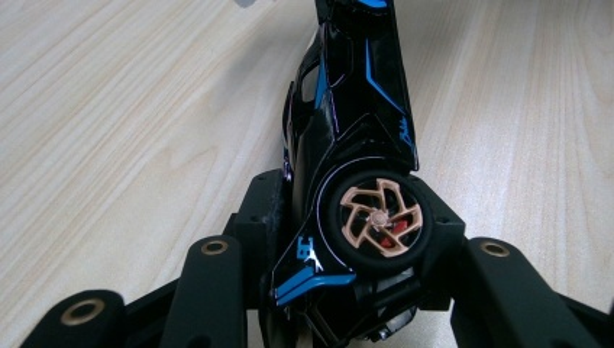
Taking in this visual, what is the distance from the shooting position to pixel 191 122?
0.528 feet

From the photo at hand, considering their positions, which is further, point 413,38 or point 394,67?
point 413,38

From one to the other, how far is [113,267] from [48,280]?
0.026m

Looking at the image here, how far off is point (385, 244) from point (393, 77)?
0.043 m

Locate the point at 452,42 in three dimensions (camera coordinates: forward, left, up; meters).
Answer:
(0.178, -0.083, 0.075)

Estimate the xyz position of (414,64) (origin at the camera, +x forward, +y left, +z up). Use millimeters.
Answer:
(171, -59, 60)

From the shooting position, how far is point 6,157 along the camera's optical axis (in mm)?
157

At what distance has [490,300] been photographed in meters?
0.056

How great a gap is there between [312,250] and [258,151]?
0.086 meters

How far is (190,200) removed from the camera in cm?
14.0

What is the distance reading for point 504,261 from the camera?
6.5 centimetres

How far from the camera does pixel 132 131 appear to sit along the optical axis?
0.160 m

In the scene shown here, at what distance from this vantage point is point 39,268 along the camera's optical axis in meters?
0.129

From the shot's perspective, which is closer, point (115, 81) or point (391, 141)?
point (391, 141)

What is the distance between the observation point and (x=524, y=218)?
0.420 ft

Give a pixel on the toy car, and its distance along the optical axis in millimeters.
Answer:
(348,145), 79 millimeters

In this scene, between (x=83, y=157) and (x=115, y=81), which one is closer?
(x=83, y=157)

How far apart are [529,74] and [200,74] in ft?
0.582
